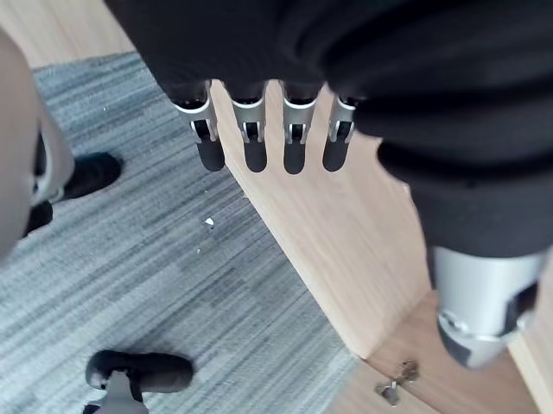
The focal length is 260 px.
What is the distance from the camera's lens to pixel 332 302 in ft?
1.99

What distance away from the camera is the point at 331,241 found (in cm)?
61.2

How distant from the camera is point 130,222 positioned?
0.53m

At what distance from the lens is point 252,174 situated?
556 millimetres

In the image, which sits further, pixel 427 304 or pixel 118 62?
pixel 427 304

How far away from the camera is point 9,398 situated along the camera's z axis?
440 millimetres

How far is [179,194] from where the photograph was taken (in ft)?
1.85

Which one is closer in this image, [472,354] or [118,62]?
[472,354]

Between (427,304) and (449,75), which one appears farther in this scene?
(427,304)

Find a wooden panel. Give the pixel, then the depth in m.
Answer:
[336,251], 0.615 m

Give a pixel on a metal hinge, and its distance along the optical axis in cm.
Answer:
(392, 386), 53.2 cm

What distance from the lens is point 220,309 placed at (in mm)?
579

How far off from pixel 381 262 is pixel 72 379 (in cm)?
68.3

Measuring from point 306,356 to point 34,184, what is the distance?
0.62m

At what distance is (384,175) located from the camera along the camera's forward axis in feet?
2.22

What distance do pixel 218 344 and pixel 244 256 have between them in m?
0.20

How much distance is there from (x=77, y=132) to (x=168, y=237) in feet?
0.86

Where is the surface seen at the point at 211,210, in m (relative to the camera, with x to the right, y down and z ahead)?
(-0.165, -0.012, 0.587)

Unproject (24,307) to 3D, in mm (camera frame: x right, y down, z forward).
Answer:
(-461, 163, 459)
